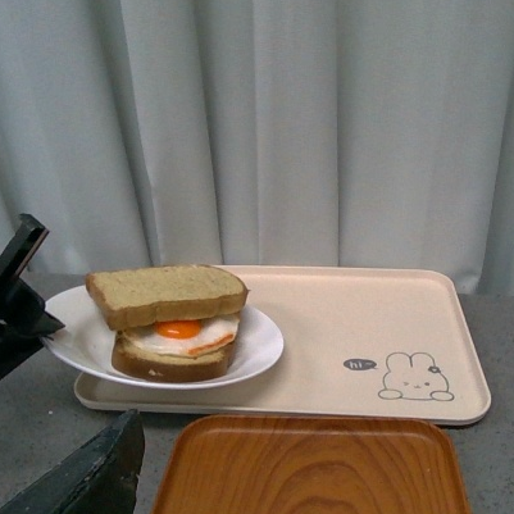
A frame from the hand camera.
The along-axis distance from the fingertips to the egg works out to 0.31 m.
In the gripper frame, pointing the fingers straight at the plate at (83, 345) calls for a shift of 0.20 m to the left and 0.18 m down.
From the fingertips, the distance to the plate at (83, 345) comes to 0.40 m.
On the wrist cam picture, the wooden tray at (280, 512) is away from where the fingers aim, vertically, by 0.24 m down.
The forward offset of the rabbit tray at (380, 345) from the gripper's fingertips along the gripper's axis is 0.37 m.
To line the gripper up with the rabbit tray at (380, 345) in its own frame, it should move 0.07 m to the right and 0.23 m down.
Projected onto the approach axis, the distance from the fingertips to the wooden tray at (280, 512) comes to 0.16 m.
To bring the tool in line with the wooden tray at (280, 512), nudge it left.
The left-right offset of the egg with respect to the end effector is 0.12 m to the left.
